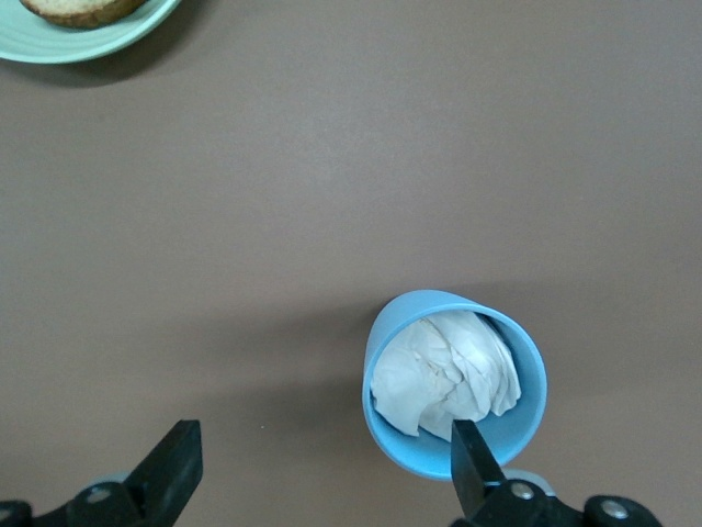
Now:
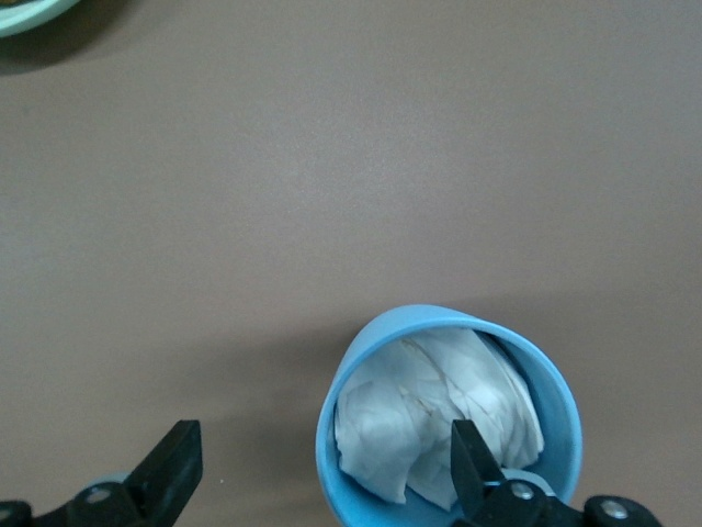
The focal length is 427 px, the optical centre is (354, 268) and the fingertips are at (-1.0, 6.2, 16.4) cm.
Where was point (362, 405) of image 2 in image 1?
[386, 366]
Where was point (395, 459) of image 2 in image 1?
[411, 405]
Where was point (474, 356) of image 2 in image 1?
[473, 330]
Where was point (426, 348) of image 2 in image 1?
[436, 324]
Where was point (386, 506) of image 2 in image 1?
[406, 437]
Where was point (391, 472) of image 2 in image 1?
[408, 414]
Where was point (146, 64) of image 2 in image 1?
[204, 80]
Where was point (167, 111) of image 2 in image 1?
[221, 121]
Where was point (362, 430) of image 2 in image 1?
[387, 384]
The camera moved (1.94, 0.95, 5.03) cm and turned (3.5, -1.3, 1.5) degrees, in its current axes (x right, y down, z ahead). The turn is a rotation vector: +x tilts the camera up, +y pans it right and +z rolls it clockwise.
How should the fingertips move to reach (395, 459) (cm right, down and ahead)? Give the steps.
Match in image 1: (411, 405)
Lens distortion: small
With the camera's turn undone = (411, 405) rotated by (-3.5, 1.3, -1.5) degrees = (426, 433)
Parallax in x = 426 - 395 = 31 px
Pixels from centre = 426 - 354 = 72 px
Depth = (focal length * move right - pixels from centre * move ahead) / parallax = (427 * 1.94 - 72 * 5.03) / 31 = (828.38 - 362.16) / 31 = 466.22 / 31 = 15.0 cm
Right of the camera = (x - centre x) * depth / focal length = (395 - 354) * 15.0 / 427 = 1.4 cm
Down from the camera = (y - centre y) * depth / focal length = (459 - 268) * 15.0 / 427 = 6.7 cm
From the fingertips = (right, down, depth) - fingertips = (1.4, 6.7, 15.0) - (-1.0, 6.2, 16.4) = (2.4, 0.5, -1.4) cm
If I closed now, would that point be between the fingertips? maybe
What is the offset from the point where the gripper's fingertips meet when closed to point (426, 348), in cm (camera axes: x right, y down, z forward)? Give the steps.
Match in image 1: (436, 324)
Lens distortion: small
With the camera's turn undone = (436, 324) rotated by (-3.5, 1.3, -1.5) degrees = (449, 349)
Parallax in x = 449 - 426 = 23 px
Pixels from centre = 449 - 354 = 95 px
Depth = (focal length * move right - pixels from centre * move ahead) / parallax = (427 * 1.94 - 95 * 5.03) / 23 = (828.38 - 477.85) / 23 = 350.53 / 23 = 15.2 cm
Right of the camera = (x - centre x) * depth / focal length = (426 - 354) * 15.2 / 427 = 2.6 cm
Down from the camera = (y - centre y) * depth / focal length = (348 - 268) * 15.2 / 427 = 2.8 cm
From the fingertips = (right, down, depth) - fingertips = (2.6, 2.8, 15.2) - (-1.0, 6.2, 16.4) = (3.6, -3.4, -1.2) cm
If I closed now, would that point be between the fingertips? no
